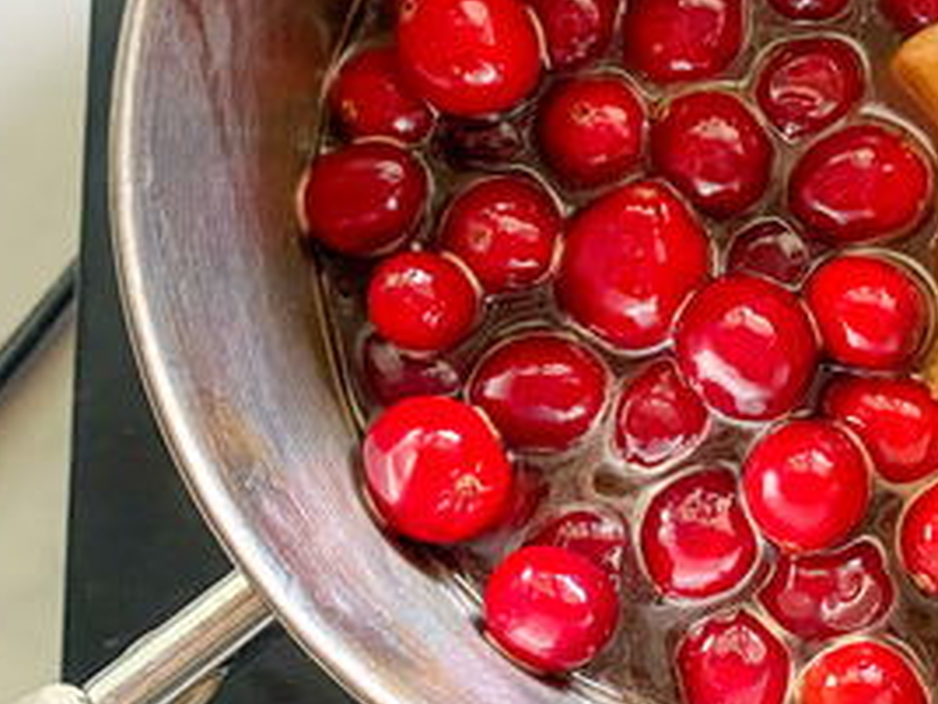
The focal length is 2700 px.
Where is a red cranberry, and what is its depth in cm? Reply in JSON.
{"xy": [631, 264], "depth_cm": 34.5}
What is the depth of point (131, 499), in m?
0.36
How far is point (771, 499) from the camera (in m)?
0.34
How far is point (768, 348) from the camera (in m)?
0.34
